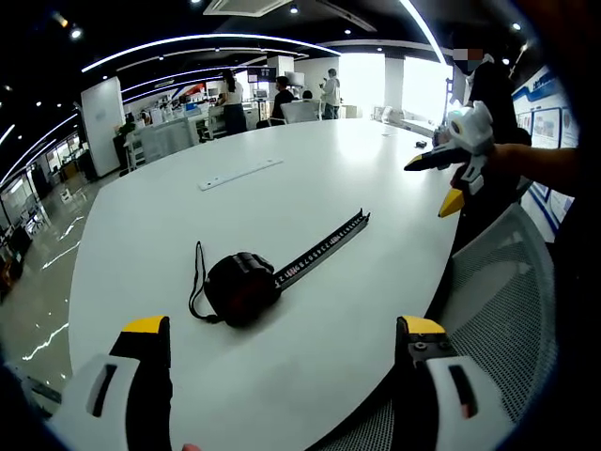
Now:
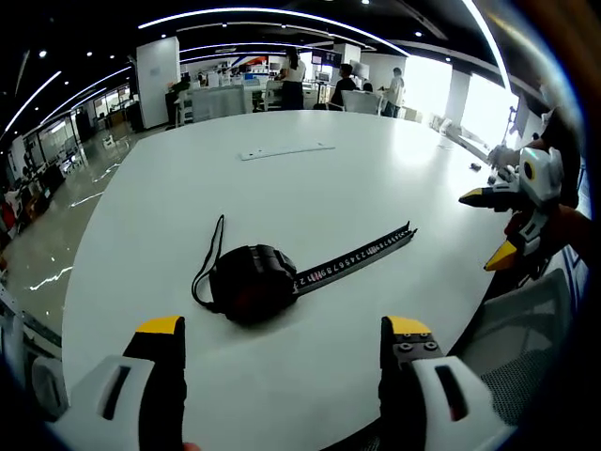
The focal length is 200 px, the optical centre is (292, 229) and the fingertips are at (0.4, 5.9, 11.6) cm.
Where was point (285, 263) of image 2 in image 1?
[263, 262]
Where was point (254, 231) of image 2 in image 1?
[230, 248]
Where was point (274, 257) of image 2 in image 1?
[253, 259]
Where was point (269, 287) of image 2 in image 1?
[256, 285]
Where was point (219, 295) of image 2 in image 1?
[215, 302]
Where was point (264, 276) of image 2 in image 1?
[250, 275]
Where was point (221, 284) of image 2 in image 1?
[215, 292]
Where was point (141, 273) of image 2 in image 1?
[138, 307]
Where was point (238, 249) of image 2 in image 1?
[222, 260]
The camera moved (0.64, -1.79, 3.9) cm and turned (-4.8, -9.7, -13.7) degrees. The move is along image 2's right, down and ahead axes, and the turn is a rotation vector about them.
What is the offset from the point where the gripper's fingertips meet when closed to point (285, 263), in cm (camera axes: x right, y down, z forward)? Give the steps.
Match in image 1: (263, 262)
Lens distortion: small
Without the rotation = (263, 262) rotated by (4.8, 9.7, 13.7) degrees = (292, 241)
Parallax in y = 241 - 263 = -22 px
Pixels from centre = 241 - 229 = 12 px
Depth = (focal length * move down - pixels from centre * move ahead) / parallax = (200 * (-1.79) - 12 * 3.9) / (-22) = (-358 - 46.8) / (-22) = -404.8 / (-22) = 18.4 cm
Right of the camera = (x - centre x) * depth / focal length = (285 - 292) * 18.4 / 200 = -0.6 cm
Down from the camera = (y - centre y) * depth / focal length = (263 - 229) * 18.4 / 200 = 3.1 cm
Offset = (right, down, depth) - fingertips = (-0.6, 3.1, 18.4) - (0.4, 5.9, 11.6) = (-1.0, -2.8, 6.8) cm
Between the fingers? no
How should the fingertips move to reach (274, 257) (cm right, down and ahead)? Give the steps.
Match in image 1: (253, 259)
Lens distortion: small
Without the rotation = (253, 259) rotated by (4.8, 9.7, 13.7) degrees = (283, 236)
Parallax in y = 236 - 257 = -21 px
Pixels from centre = 236 - 229 = 7 px
Depth = (focal length * move down - pixels from centre * move ahead) / parallax = (200 * (-1.79) - 7 * 3.9) / (-21) = (-358 - 27.3) / (-21) = -385.3 / (-21) = 18.3 cm
Right of the camera = (x - centre x) * depth / focal length = (274 - 292) * 18.3 / 200 = -1.6 cm
Down from the camera = (y - centre y) * depth / focal length = (257 - 229) * 18.3 / 200 = 2.6 cm
Offset = (right, down, depth) - fingertips = (-1.6, 2.6, 18.3) - (0.4, 5.9, 11.6) = (-2.0, -3.3, 6.7) cm
Between the fingers? no
